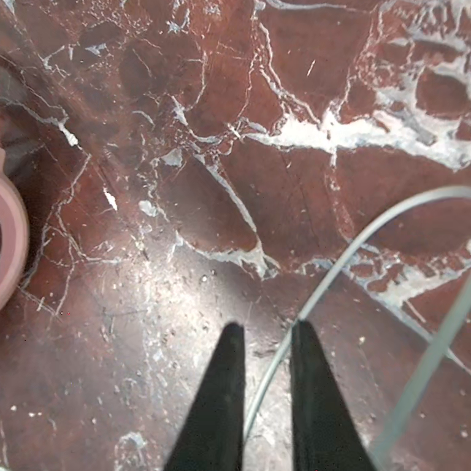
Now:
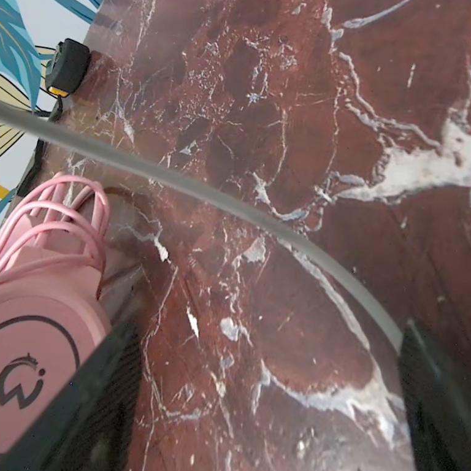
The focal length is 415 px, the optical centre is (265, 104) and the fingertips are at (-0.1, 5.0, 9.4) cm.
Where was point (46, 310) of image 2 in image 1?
out of view
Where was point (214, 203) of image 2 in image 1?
[130, 110]
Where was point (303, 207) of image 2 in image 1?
[217, 136]
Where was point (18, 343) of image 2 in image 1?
out of view
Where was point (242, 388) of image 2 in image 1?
[159, 246]
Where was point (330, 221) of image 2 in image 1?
[238, 151]
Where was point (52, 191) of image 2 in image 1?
out of view
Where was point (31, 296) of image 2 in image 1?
out of view
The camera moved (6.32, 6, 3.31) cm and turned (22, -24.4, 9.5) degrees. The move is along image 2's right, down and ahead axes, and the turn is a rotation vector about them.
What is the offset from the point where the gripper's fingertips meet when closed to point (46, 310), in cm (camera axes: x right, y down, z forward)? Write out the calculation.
In image 1: out of view, so can't triangulate
Depth by eye ≈ 21.0 cm
Right of the camera ≈ -11.1 cm
Down from the camera ≈ 9.8 cm
Offset = (right, down, depth) − fingertips = (-11.1, 9.8, 21.0) − (-0.1, 5.0, 9.4) = (-11.0, 4.8, 11.6) cm
Between the fingers? no
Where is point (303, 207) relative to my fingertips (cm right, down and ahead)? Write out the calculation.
In image 1: (217, 136)
Lens distortion: small
With the camera's turn undone = (217, 136) rotated by (-22, 24.4, -9.5) degrees = (428, 311)
Parallax in x = 428 − 303 = 125 px
Pixels from centre = 428 − 265 = 163 px
Depth = (focal length × move right − pixels from centre × move ahead) / parallax = (415 × 6.32 − 163 × 3.31) / 125 = (2622.8 − 539.53) / 125 = 2083.27 / 125 = 16.7 cm
Right of the camera ≈ 1.5 cm
Down from the camera ≈ 3.9 cm
Offset = (right, down, depth) − fingertips = (1.5, 3.9, 16.7) − (-0.1, 5.0, 9.4) = (1.6, -1.1, 7.3) cm
Between the fingers? no
